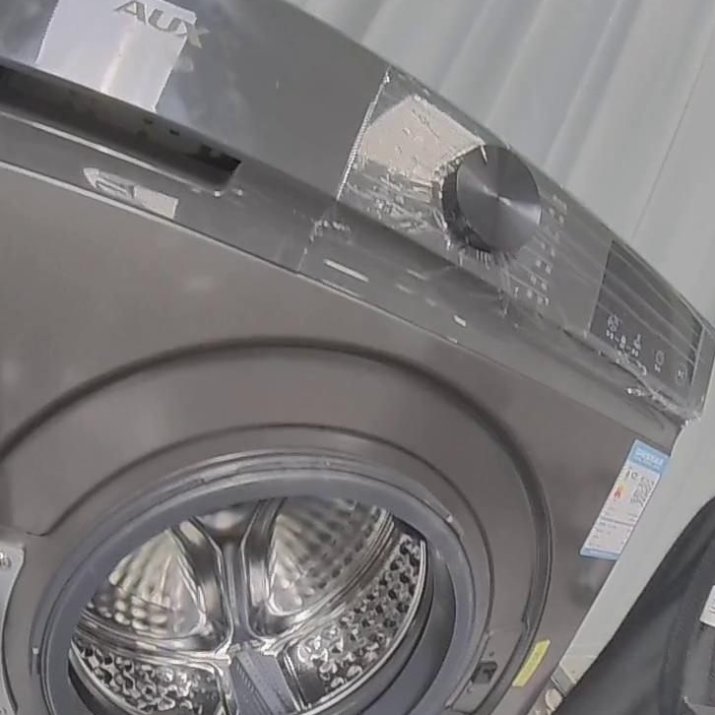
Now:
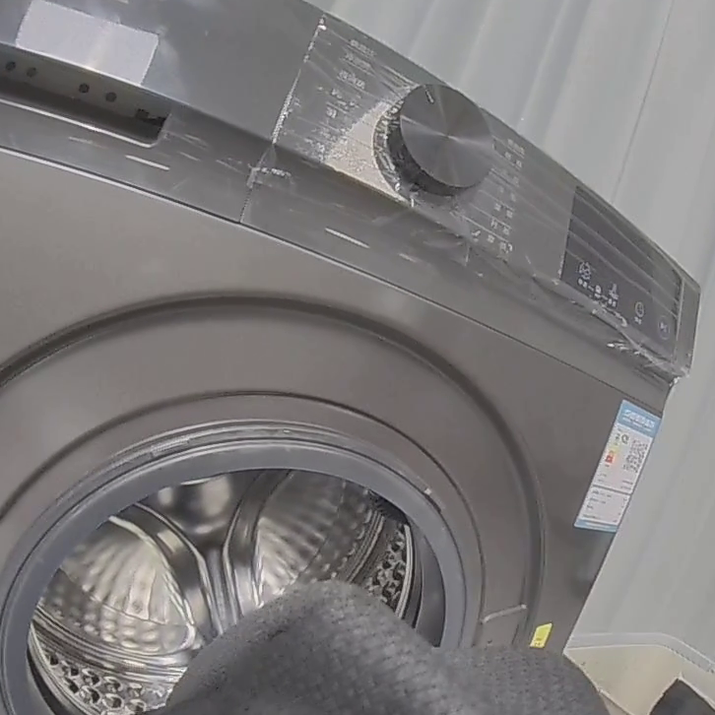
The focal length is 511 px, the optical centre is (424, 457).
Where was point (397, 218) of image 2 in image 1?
[445, 273]
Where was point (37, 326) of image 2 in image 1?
[101, 359]
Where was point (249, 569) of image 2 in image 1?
[263, 561]
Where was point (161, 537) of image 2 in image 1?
[182, 529]
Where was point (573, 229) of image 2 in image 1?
[606, 283]
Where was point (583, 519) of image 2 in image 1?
[588, 547]
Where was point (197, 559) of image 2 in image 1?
[215, 551]
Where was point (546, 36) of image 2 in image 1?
[587, 56]
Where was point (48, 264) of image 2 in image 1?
[115, 302]
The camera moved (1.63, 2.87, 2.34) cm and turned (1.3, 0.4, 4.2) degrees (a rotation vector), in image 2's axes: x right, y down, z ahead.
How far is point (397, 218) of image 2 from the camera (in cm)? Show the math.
In image 1: (445, 273)
Lens distortion: too large to triangulate
Estimated depth ≈ 25.2 cm
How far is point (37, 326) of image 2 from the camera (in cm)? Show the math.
In image 1: (101, 359)
Lens distortion: too large to triangulate
Estimated depth ≈ 19.1 cm
